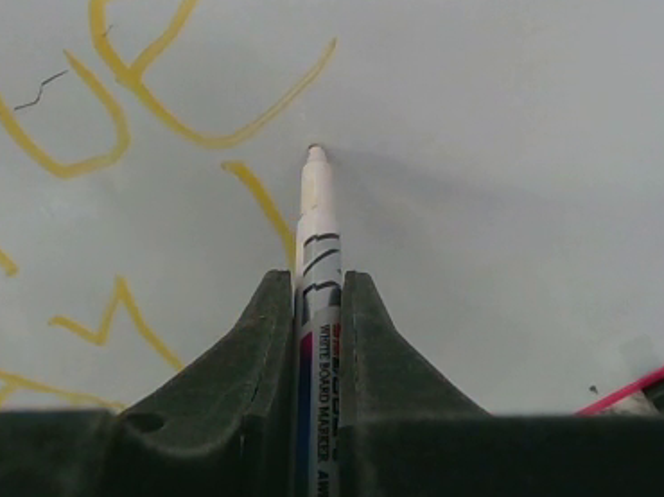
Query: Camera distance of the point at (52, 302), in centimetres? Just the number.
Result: 20.4
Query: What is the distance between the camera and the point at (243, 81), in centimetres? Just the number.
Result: 17.0
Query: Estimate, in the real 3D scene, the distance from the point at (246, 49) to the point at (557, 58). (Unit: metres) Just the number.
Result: 0.082
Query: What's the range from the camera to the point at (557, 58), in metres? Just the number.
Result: 0.183
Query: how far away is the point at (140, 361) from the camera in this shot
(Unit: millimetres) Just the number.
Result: 227
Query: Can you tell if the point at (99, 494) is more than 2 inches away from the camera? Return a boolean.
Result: false
